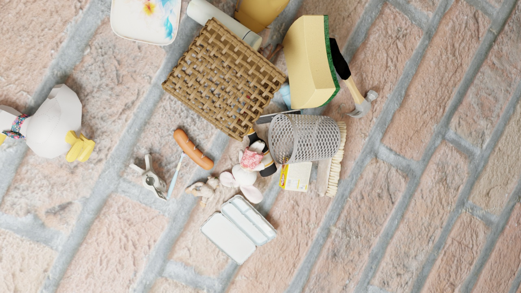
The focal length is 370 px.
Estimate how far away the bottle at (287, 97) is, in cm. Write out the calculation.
Edges: (283, 83), (299, 114)
Physical span across the view ≈ 11.4 cm
Span in pixels = √((299 - 283)² + (114 - 83)²) = 35 px
Depth = focal length × physical span / span in pixels = 370 × 11.4 / 35 = 120.5 cm
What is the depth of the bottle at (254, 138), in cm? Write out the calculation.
Edges: (251, 127), (269, 175)
Physical span across the view ≈ 16.6 cm
Span in pixels = √((269 - 251)² + (175 - 127)²) = 51 px
Depth = focal length × physical span / span in pixels = 370 × 16.6 / 51 = 120.4 cm
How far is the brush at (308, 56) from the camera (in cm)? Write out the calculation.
Edges: (303, 15), (316, 107)
Physical span across the view ≈ 27.8 cm
Span in pixels = √((316 - 303)² + (107 - 15)²) = 93 px
Depth = focal length × physical span / span in pixels = 370 × 27.8 / 93 = 110.6 cm
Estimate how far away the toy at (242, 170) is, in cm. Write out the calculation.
Edges: (255, 141), (255, 203)
Physical span across the view ≈ 19.3 cm
Span in pixels = 203 - 141 = 62 px
Depth = focal length × physical span / span in pixels = 370 × 19.3 / 62 = 115.2 cm
